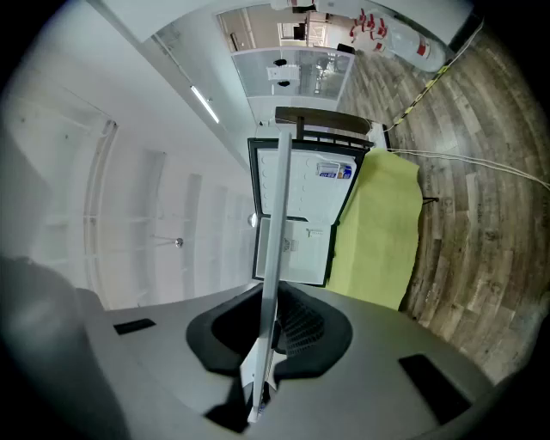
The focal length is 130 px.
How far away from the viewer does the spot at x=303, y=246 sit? about 919 mm
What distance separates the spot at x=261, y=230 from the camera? about 776 mm
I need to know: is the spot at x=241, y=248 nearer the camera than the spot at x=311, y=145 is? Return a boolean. false
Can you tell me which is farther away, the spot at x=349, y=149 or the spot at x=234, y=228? the spot at x=234, y=228
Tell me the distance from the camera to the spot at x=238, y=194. about 3817 mm
